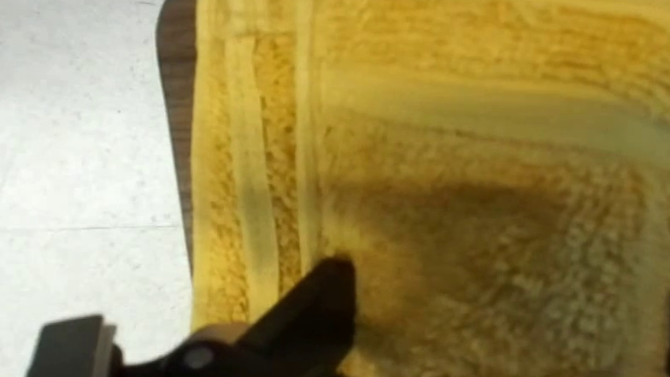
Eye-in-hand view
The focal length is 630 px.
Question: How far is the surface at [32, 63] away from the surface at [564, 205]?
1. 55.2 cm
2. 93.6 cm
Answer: 2. 93.6 cm

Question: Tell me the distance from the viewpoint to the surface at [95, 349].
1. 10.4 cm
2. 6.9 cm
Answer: 1. 10.4 cm

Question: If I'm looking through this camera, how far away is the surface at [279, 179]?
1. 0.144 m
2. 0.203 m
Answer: 1. 0.144 m

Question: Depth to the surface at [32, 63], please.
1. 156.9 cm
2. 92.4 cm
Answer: 2. 92.4 cm

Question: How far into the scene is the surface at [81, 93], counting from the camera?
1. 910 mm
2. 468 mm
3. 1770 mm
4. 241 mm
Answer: 1. 910 mm

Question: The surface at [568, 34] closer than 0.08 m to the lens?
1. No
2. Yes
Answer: 1. No

